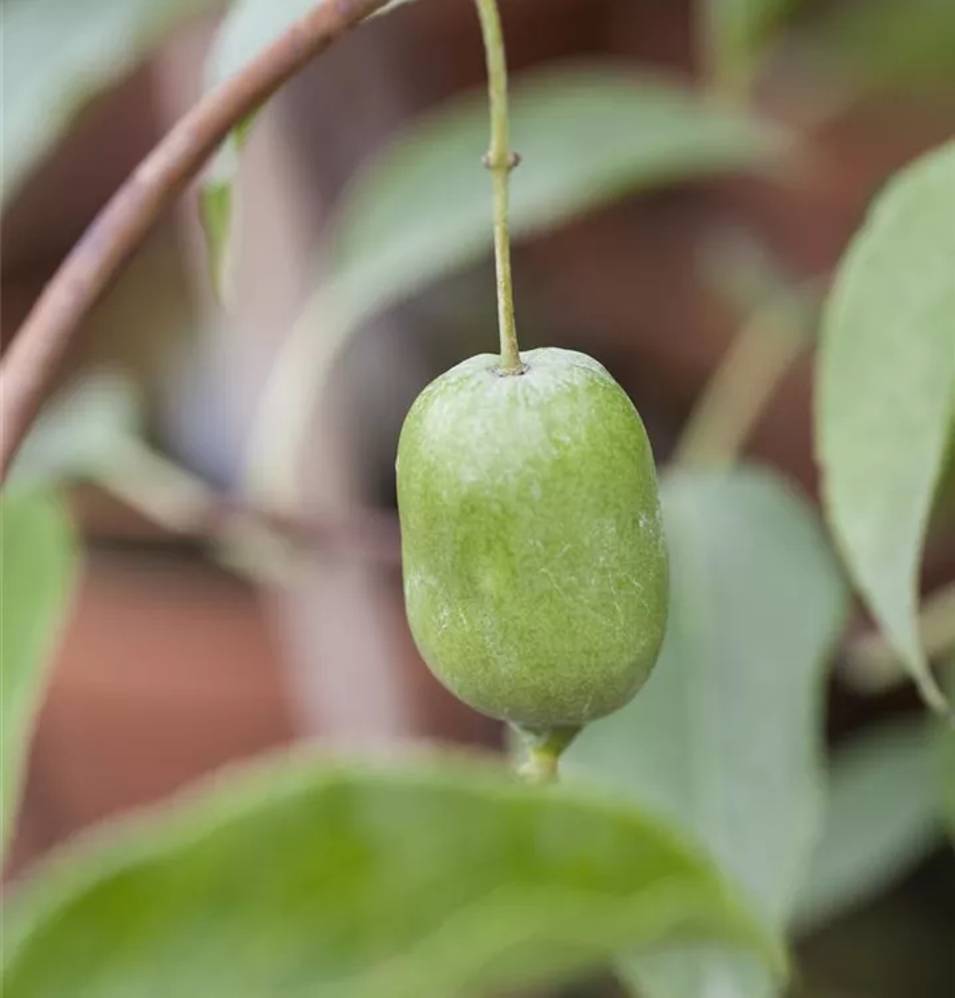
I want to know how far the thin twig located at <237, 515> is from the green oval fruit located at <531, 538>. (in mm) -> 109
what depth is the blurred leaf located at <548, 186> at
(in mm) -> 233
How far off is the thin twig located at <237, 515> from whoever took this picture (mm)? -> 247
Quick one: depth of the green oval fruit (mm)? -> 143
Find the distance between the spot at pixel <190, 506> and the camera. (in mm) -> 256
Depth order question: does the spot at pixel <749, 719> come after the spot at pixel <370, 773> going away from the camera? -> Yep.
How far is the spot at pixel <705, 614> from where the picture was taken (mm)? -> 204
